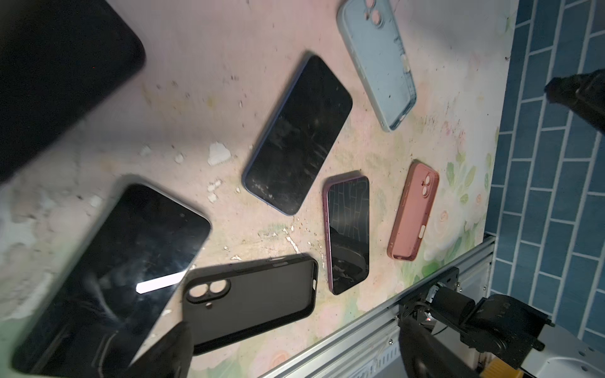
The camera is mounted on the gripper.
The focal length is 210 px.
1. If you read the photo like a line of Hebrew text, does the pink case near [414, 205] come before or after the middle?
(A) before (B) after
A
2. With pixel x increasing to the right, is the image centre's x minus the pink case near [414, 205]'s x-coordinate negative or positive?
(A) positive (B) negative
B
